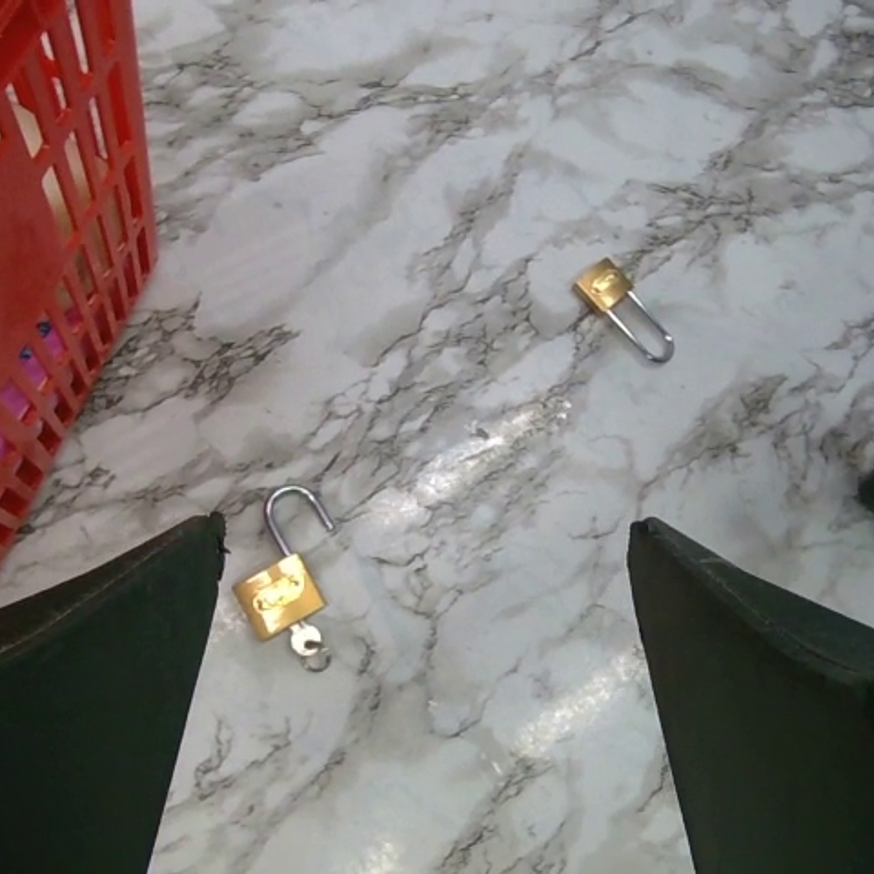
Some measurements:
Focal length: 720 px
Operator: Relative to the brass padlock at pixel x=279, y=592, is steering to the left a move toward or away from it?
Robot: toward
Operator: With pixel x growing to the right, is the gripper's x-coordinate smaller or larger than the small silver key at pixel x=306, y=641's in the camera image?
Robot: larger
Operator: Gripper's leading side when heading for the brass padlock at pixel x=279, y=592, camera view: right or left?
Robot: left
